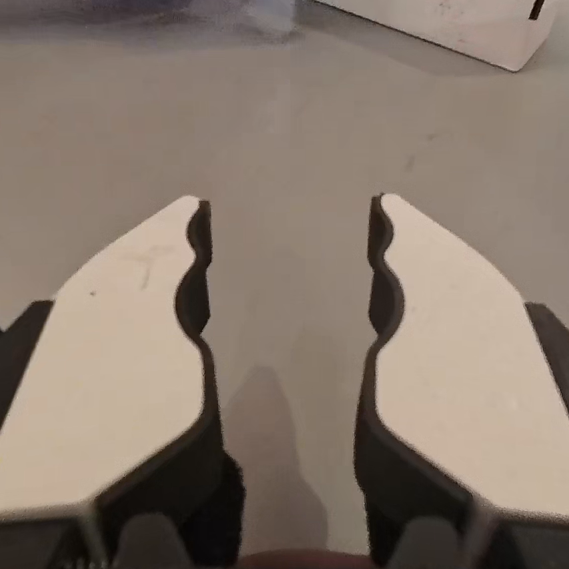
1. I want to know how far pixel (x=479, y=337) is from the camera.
About 0.085 metres.
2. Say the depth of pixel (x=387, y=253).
About 0.103 metres.
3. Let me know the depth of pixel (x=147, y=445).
About 0.070 metres.
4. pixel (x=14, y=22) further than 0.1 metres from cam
Yes.
